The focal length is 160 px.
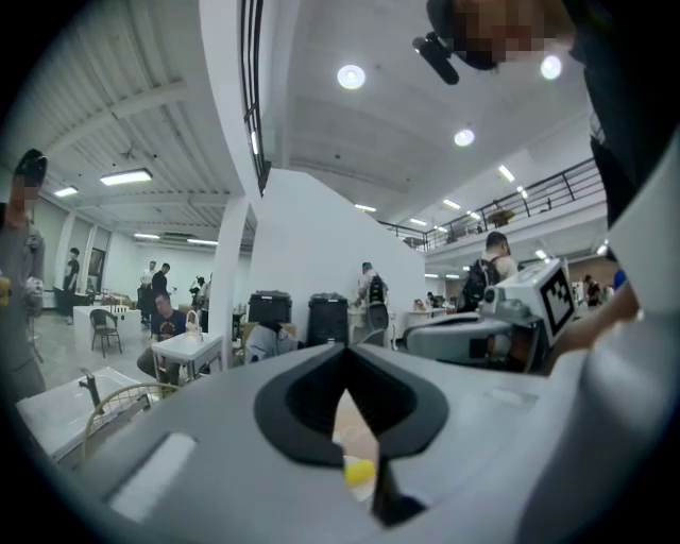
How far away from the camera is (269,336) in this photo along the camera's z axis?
1.43m

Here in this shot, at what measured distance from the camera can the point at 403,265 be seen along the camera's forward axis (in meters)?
3.83

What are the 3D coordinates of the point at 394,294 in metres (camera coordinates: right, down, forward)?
(1.275, 0.680, 3.583)

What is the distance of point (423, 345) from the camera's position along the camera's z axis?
0.13 metres

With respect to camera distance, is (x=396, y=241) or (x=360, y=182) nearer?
(x=396, y=241)

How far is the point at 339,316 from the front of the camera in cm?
230.8

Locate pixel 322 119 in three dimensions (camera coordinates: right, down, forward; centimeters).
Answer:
(-54.9, -455.4, 390.8)

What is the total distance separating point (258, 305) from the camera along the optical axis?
1952 mm

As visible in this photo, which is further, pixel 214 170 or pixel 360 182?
pixel 360 182

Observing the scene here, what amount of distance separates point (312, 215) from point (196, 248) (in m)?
4.52

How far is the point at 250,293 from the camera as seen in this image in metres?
2.58

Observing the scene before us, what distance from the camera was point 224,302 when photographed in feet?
5.56

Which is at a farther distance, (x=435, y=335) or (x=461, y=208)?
(x=461, y=208)

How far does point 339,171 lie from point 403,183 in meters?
2.92

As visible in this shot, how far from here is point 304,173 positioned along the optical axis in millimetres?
3389

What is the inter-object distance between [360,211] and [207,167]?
310.7 centimetres

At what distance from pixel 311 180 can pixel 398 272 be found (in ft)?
9.89
